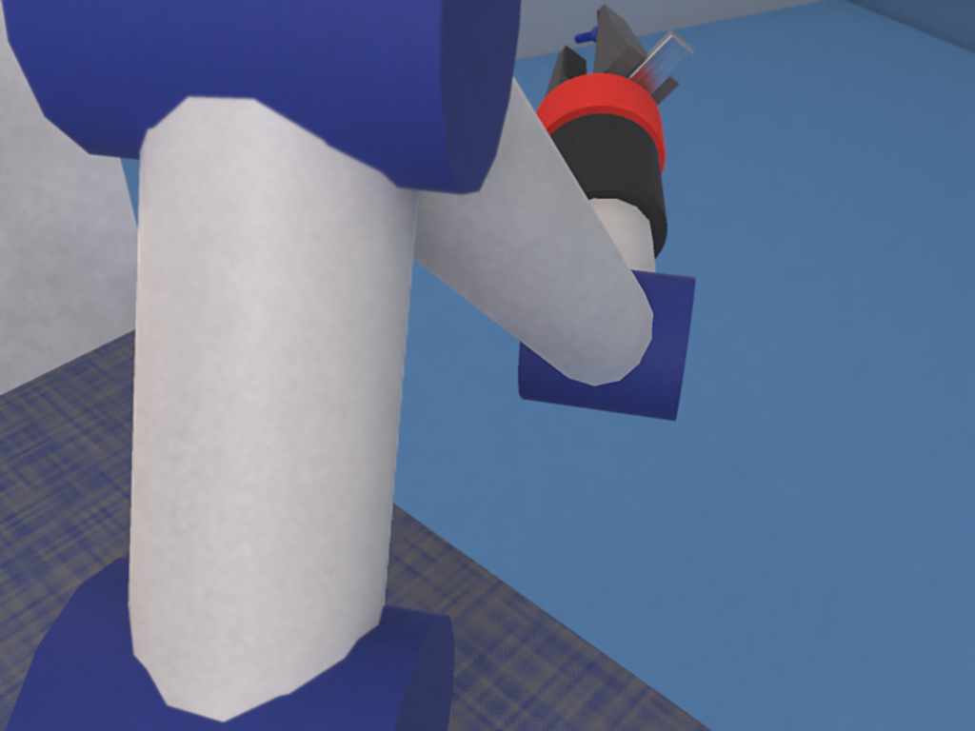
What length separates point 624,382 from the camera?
0.411 meters

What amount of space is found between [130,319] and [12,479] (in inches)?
5.34

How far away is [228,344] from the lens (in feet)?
0.521

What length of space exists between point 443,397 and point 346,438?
5.883 feet

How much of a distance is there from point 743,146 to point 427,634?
2854mm

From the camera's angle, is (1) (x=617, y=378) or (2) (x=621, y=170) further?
(2) (x=621, y=170)

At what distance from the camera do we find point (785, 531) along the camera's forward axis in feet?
5.514

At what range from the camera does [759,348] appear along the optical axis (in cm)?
208.8

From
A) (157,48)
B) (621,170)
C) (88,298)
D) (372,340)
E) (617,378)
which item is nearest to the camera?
(157,48)

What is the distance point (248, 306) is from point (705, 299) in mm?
2148

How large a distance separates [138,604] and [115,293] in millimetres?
462

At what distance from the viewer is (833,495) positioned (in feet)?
5.736

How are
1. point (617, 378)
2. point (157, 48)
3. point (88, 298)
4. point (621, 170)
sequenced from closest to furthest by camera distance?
point (157, 48)
point (617, 378)
point (621, 170)
point (88, 298)

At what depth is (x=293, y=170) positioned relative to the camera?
0.154 meters

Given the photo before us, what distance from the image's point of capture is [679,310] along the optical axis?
0.406m

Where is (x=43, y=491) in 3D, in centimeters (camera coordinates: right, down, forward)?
(-22.9, 6.5, 51.0)

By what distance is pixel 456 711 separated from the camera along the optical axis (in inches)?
16.13

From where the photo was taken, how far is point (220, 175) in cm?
15.4

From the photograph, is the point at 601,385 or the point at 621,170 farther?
the point at 621,170

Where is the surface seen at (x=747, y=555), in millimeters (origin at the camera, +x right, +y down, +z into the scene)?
(431, 314, 1639)

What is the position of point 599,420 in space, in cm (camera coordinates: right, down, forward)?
(21.5, 10.5, 190.7)

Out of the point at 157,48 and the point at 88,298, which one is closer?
the point at 157,48
